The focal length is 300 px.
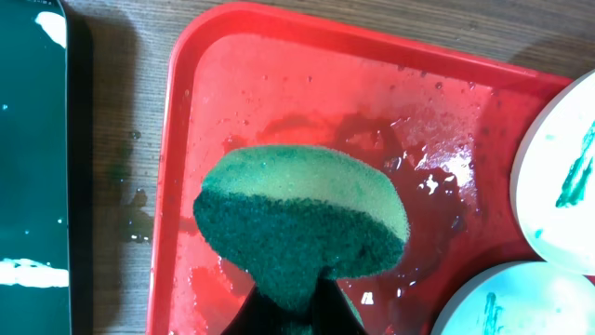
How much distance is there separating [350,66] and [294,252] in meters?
0.172

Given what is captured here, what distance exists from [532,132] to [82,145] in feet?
1.056

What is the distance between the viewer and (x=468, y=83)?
0.757 feet

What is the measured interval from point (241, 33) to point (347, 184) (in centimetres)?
16.0

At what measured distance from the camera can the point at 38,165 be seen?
197 mm

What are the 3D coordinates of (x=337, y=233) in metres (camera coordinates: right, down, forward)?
(0.010, 0.016, 0.076)

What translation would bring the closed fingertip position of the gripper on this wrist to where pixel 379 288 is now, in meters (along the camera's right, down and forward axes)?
(0.070, 0.069, 0.162)

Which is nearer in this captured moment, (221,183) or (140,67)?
(221,183)

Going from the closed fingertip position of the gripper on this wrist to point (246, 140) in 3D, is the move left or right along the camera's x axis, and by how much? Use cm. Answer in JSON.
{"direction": "left", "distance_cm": 3.6}

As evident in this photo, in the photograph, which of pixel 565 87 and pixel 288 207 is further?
pixel 565 87

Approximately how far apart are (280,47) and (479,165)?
184mm

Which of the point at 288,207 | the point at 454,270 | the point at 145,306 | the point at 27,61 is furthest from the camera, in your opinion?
the point at 454,270

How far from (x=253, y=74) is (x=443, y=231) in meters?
0.199

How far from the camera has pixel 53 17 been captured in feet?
0.595

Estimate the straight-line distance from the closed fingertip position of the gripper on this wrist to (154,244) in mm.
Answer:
147

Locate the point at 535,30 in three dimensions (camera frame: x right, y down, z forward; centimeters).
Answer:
(18.7, -10.8, 23.5)

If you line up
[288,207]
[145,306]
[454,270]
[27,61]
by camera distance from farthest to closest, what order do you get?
[454,270] → [145,306] → [27,61] → [288,207]

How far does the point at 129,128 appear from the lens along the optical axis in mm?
204

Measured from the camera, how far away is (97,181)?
207mm

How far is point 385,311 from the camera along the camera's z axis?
0.862 feet

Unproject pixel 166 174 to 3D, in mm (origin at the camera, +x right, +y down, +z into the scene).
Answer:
(-87, 4, 198)

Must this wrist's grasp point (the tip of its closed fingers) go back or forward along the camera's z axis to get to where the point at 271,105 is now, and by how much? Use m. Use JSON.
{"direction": "forward", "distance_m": 0.117}

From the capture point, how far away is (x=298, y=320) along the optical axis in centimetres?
7.8

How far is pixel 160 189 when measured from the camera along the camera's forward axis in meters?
0.198

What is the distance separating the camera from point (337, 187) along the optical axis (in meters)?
0.078

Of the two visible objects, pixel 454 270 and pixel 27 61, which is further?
pixel 454 270

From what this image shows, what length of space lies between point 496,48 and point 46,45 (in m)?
0.314
